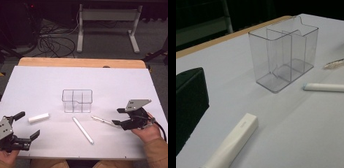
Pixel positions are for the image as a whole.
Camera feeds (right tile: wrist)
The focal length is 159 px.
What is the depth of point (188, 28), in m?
1.56
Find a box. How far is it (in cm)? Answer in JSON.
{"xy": [284, 53], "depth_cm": 25.7}
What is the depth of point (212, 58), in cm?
41.5
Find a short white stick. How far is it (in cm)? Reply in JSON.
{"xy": [231, 142], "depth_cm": 18.7}
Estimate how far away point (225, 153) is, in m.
0.18
